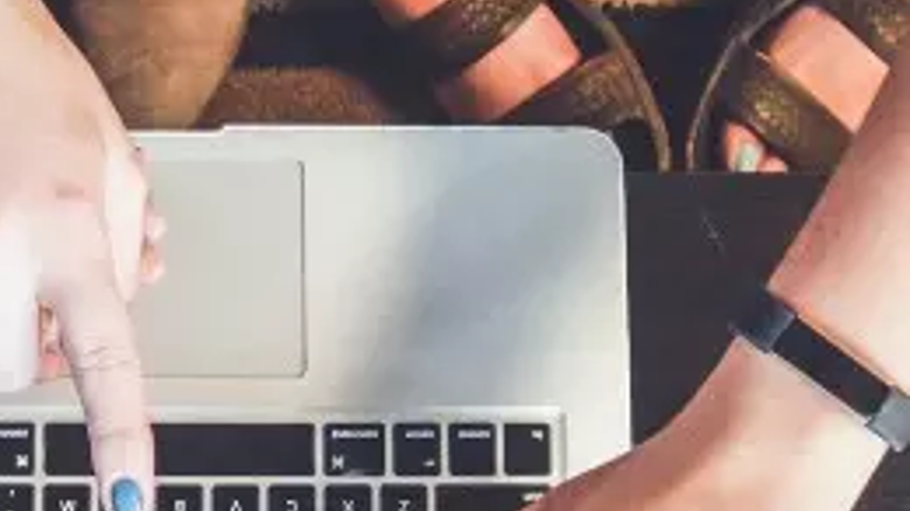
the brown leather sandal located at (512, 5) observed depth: 1.50 meters
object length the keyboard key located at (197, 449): 0.09 meters
